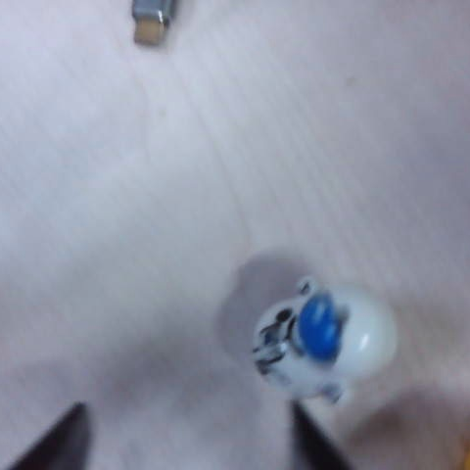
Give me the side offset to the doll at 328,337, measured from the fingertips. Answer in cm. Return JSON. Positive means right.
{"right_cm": 3}

